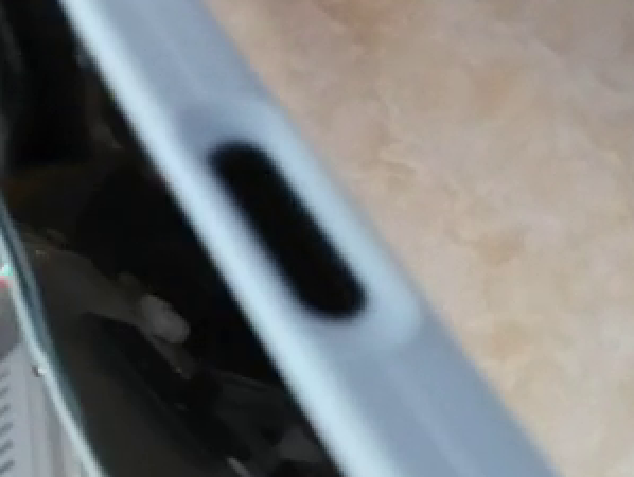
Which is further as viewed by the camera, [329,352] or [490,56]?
[490,56]

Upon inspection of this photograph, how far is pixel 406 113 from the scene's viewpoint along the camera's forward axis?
43.9 centimetres

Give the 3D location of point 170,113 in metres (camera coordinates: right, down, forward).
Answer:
(-0.011, -0.009, 0.081)

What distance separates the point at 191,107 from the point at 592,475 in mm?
262

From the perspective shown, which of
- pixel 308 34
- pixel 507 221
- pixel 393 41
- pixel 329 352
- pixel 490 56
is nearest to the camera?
pixel 329 352

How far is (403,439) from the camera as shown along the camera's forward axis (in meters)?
0.06

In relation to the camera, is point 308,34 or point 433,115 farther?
point 308,34

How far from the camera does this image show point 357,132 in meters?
0.45

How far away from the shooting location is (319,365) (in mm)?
67

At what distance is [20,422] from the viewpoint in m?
0.50

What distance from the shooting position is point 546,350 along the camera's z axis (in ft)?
1.13

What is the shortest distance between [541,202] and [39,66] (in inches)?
10.95

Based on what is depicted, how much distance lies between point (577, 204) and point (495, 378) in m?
0.07

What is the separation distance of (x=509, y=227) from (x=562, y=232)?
0.071ft

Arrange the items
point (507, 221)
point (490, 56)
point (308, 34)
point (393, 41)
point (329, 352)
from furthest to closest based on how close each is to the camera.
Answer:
point (308, 34)
point (393, 41)
point (490, 56)
point (507, 221)
point (329, 352)

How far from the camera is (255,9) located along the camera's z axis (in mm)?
544

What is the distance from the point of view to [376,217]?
0.42 m

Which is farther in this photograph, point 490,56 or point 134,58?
point 490,56

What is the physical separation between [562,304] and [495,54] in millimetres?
119

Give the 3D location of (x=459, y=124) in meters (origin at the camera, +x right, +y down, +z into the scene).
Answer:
(0.055, -0.044, 0.417)

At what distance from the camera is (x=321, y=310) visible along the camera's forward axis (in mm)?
70

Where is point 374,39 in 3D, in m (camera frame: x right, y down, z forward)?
(0.026, -0.088, 0.474)
